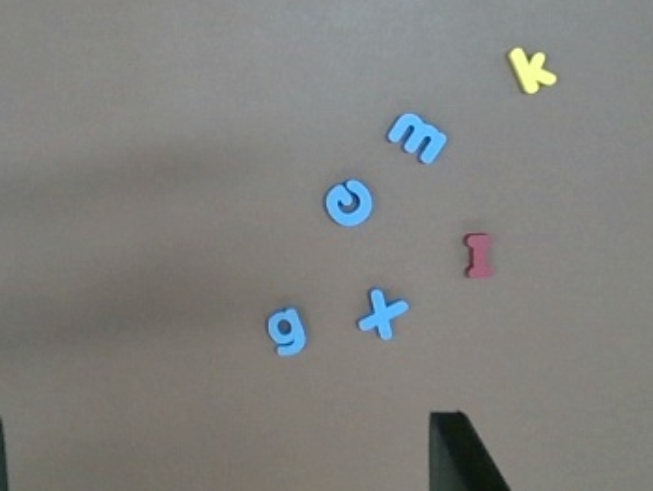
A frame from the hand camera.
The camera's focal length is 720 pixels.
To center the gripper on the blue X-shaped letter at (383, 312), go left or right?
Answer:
right
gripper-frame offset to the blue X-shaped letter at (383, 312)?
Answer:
right: 9.9 cm, down: 8.9 cm, forward: 34.5 cm
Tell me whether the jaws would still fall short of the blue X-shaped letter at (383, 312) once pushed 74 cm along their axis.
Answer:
no
